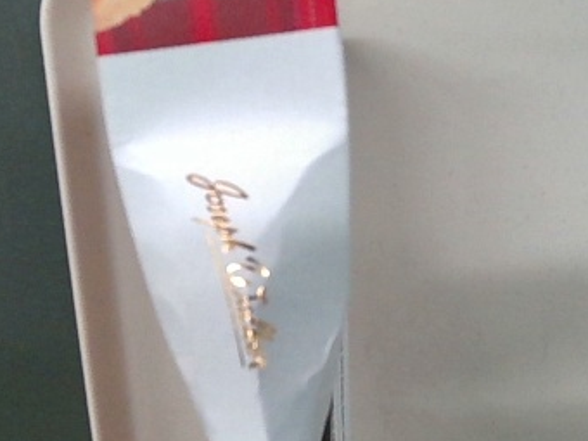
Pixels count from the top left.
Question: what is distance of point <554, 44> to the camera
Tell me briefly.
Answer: Roughly 19.8 cm.

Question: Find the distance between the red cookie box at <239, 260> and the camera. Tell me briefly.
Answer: Approximately 10.3 cm.

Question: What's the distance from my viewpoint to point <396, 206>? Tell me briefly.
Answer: It's about 20.8 cm away.

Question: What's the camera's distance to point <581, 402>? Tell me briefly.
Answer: Its depth is about 21.6 cm.

